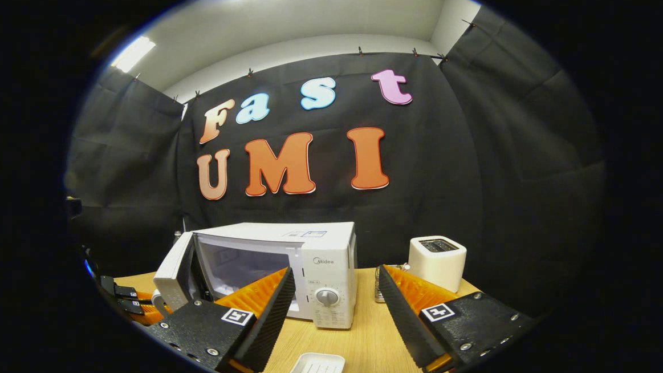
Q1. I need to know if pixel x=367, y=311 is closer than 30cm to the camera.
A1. no

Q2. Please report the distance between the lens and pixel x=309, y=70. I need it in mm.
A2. about 858mm

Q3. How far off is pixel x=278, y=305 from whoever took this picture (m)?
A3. about 0.094m

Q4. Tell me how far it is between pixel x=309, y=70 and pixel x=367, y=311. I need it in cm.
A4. about 125.2cm

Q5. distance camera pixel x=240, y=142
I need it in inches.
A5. about 33.9in

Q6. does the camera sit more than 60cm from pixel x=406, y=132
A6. yes

